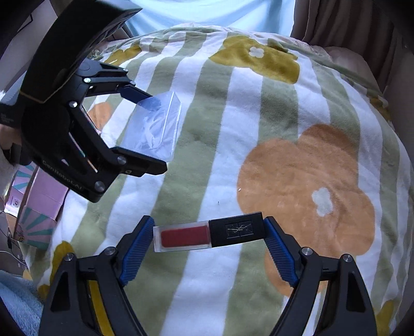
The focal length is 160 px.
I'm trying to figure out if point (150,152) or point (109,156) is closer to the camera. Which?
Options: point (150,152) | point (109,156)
point (109,156)
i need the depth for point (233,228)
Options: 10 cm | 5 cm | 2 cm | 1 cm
10 cm
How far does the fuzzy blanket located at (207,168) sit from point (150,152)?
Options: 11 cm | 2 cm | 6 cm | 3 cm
11 cm
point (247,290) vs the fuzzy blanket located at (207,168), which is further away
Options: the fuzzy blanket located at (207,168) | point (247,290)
the fuzzy blanket located at (207,168)
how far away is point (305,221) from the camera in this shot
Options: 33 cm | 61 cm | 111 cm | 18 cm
18 cm
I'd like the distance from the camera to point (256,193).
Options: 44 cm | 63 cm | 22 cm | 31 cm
22 cm
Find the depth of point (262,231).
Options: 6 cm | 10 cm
10 cm
